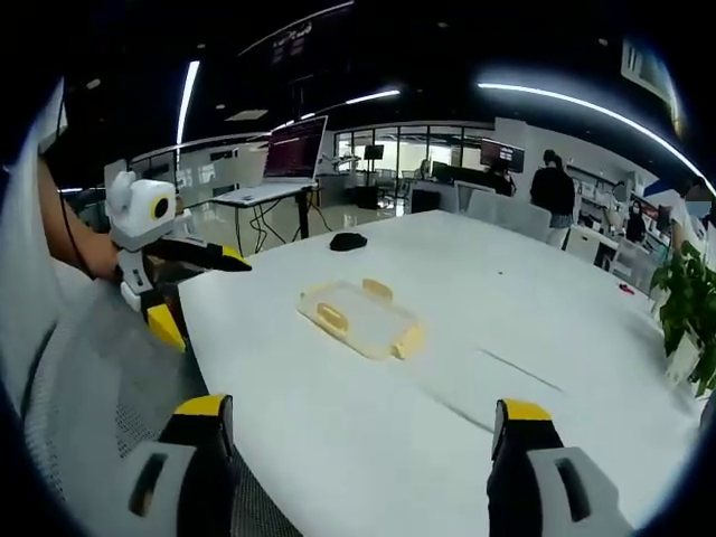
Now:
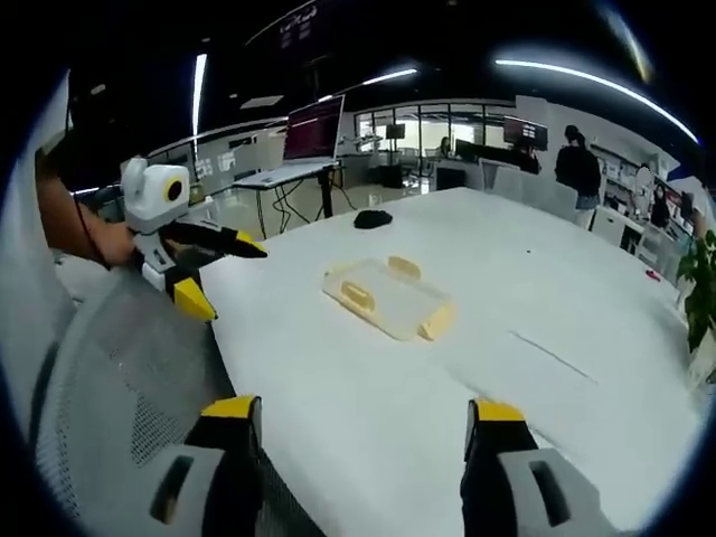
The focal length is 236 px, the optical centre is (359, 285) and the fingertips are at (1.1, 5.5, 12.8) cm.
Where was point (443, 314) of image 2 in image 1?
[415, 334]
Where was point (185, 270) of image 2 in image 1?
[159, 294]
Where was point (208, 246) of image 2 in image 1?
[193, 262]
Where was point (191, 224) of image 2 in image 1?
[176, 240]
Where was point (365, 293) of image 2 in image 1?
[339, 314]
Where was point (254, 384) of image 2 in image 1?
[228, 391]
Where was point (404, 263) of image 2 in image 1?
[377, 285]
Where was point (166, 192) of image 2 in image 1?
[152, 210]
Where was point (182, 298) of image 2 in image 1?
[155, 323]
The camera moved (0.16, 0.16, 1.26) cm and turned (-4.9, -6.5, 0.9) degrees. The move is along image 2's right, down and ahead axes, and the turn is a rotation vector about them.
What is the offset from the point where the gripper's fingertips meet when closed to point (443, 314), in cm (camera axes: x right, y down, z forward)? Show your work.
Match in image 1: (415, 334)
Lens distortion: small
Without the rotation = (415, 334) rotated by (4.9, 6.5, -0.9) degrees = (444, 313)
Disparity in x = 444 - 443 = 1 px, too small to triangulate
Depth ≈ 28.7 cm
Right of the camera ≈ 10.8 cm
Down from the camera ≈ 3.7 cm
From the fingertips = (right, down, depth) - fingertips = (10.8, 3.7, 28.7) - (1.1, 5.5, 12.8) = (9.7, -1.8, 15.9) cm
Between the fingers? no
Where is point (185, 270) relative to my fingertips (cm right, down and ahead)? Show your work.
Match in image 1: (159, 294)
Lens distortion: too large to triangulate
Depth ≈ 18.3 cm
Right of the camera ≈ -16.9 cm
Down from the camera ≈ -1.5 cm
From the fingertips = (right, down, depth) - fingertips = (-16.9, -1.5, 18.3) - (1.1, 5.5, 12.8) = (-18.0, -7.0, 5.5) cm
Between the fingers? no
